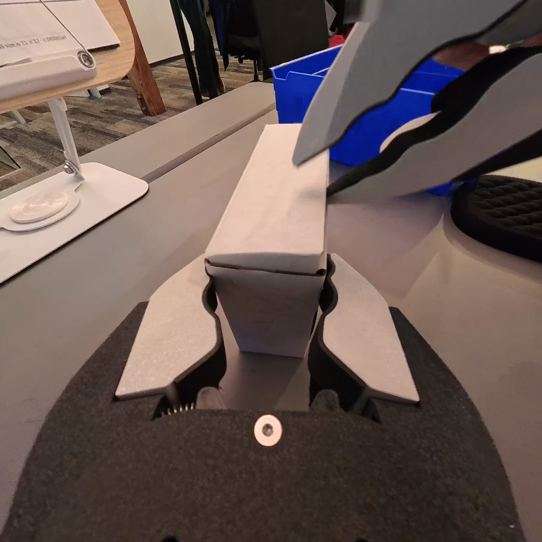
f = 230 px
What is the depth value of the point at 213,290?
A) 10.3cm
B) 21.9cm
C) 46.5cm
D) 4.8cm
A
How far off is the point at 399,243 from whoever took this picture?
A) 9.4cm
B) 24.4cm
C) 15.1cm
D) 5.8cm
B
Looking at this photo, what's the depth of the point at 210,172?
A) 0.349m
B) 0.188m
A
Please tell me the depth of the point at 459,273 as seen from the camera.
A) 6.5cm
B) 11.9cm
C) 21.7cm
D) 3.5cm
C
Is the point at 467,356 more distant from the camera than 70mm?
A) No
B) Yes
B
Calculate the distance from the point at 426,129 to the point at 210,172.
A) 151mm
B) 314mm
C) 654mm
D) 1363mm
B
